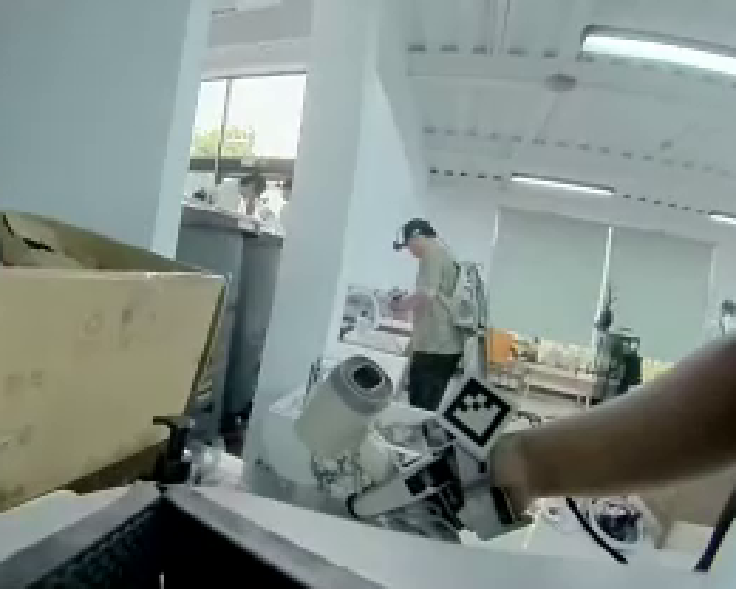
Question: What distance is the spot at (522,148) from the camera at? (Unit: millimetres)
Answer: 4762 millimetres

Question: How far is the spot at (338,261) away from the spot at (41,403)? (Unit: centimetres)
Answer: 133 centimetres

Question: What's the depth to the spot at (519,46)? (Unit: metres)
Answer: 2.98 metres

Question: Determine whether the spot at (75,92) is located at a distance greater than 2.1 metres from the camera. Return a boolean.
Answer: False

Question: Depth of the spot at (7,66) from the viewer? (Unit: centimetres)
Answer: 92 centimetres

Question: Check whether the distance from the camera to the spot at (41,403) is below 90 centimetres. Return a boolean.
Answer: True

